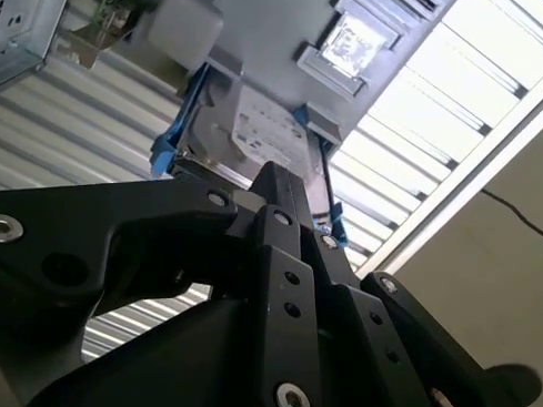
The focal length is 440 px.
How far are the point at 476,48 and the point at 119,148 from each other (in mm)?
305

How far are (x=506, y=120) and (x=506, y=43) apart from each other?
0.065 meters

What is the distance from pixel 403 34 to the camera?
320mm

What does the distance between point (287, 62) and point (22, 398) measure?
12.23 inches

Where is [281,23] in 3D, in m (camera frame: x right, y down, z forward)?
(0.007, -0.132, 0.321)

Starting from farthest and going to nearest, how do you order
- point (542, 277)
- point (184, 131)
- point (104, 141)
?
point (542, 277) > point (104, 141) > point (184, 131)

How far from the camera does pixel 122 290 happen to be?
9.4cm

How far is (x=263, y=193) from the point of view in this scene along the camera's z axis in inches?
5.70

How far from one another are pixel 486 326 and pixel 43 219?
72.48 inches

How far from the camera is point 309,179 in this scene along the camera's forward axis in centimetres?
27.6

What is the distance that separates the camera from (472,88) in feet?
1.175

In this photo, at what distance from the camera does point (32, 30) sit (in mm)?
317

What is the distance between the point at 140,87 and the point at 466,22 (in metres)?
0.258

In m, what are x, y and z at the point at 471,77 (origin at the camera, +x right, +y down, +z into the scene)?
(0.161, -0.102, 0.353)

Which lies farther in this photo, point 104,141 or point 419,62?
point 104,141

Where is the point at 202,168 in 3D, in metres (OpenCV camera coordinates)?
(-0.035, -0.018, 0.221)

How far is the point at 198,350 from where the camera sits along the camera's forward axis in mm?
73

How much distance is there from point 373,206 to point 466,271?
124.1 centimetres

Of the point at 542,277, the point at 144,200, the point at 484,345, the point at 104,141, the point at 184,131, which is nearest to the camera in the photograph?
the point at 144,200

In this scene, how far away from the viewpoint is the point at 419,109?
1.204 feet

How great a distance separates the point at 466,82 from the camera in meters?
0.355

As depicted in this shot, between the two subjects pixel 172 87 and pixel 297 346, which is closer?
pixel 297 346

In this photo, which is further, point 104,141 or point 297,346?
point 104,141
